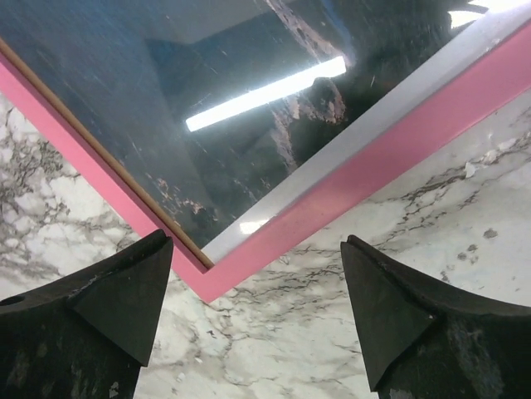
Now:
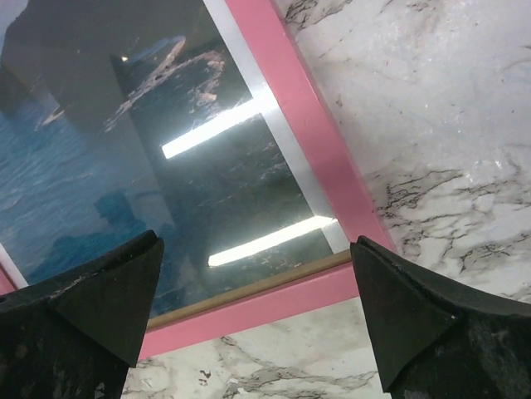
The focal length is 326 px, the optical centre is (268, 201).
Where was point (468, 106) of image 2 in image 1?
out of view
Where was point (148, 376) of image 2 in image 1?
out of view
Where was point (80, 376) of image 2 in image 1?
on the gripper
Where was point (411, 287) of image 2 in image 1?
on the gripper
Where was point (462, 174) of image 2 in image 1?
out of view
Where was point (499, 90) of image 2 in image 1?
out of view
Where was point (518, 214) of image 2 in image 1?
out of view
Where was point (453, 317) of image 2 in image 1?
on the gripper
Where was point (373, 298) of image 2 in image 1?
on the gripper
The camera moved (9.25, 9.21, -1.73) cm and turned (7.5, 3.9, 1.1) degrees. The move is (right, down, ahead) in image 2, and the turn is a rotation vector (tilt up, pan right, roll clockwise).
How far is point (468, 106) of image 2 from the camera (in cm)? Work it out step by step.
In image 1: out of view, so can't triangulate
Depth by eye: about 16.4 cm
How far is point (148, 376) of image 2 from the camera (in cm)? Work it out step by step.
In image 1: out of view, so can't triangulate
Depth by eye: about 29.9 cm
